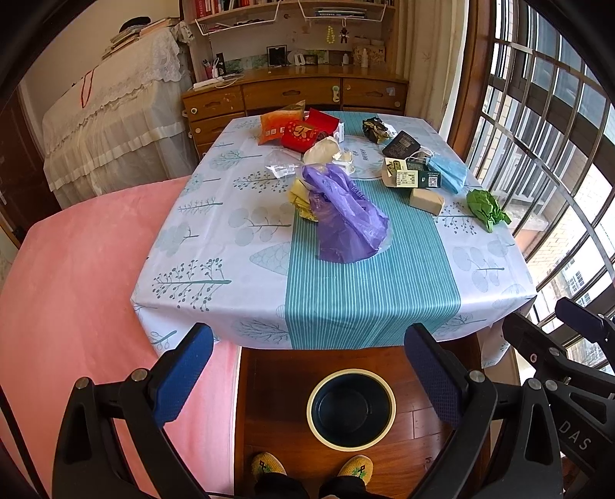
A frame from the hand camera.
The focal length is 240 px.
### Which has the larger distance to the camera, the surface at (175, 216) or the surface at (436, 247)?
the surface at (175, 216)

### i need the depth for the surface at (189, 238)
about 34.8 cm

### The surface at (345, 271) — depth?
about 30.0 cm

